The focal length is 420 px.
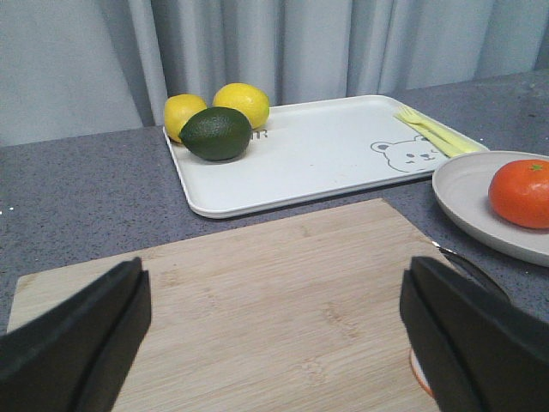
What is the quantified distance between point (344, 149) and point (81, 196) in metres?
0.324

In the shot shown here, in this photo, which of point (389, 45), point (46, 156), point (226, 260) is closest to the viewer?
point (226, 260)

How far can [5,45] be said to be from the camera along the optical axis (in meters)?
0.520

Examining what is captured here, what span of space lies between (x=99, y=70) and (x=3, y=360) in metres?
0.574

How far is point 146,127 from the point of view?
63.2 centimetres

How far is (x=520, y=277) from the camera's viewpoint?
0.350 metres

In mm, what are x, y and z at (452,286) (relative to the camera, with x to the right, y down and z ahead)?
(36, 20, 86)

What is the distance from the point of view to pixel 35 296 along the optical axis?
1.020 feet

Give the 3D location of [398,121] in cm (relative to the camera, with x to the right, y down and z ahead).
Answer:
(18.7, -9.9, 64.2)

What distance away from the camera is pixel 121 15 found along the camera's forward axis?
0.565 metres

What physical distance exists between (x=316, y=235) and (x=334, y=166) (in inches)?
6.39

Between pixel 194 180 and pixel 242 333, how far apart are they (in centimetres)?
24.3

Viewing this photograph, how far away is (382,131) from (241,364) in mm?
433

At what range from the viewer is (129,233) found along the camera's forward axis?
1.319ft

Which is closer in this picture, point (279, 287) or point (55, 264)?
point (279, 287)

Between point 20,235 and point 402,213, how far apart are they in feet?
1.227

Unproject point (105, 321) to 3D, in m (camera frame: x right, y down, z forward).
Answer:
(-0.034, 0.027, 0.086)

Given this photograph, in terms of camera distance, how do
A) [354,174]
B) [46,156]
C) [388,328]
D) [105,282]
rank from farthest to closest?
[46,156]
[354,174]
[388,328]
[105,282]

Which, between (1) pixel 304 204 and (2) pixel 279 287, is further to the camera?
(1) pixel 304 204

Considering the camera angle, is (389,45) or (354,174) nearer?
(354,174)

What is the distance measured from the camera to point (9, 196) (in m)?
0.465

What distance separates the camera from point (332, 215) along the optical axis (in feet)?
1.324

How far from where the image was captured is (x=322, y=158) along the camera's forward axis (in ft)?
1.761
